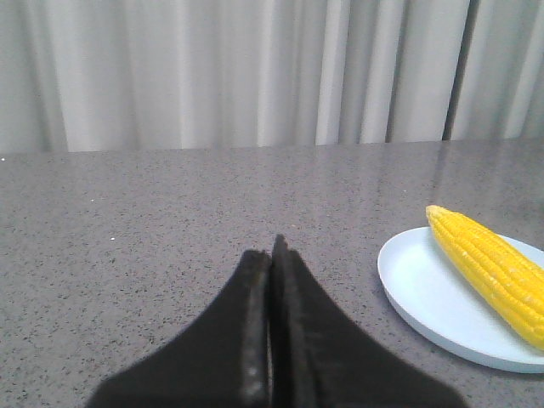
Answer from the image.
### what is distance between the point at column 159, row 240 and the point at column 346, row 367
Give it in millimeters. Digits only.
414

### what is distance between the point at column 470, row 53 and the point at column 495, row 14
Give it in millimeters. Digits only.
74

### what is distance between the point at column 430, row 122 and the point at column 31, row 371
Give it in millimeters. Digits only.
719

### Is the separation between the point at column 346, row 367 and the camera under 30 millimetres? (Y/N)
N.

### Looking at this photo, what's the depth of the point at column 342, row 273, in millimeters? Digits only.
406

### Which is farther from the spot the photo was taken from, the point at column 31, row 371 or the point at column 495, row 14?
point at column 495, row 14

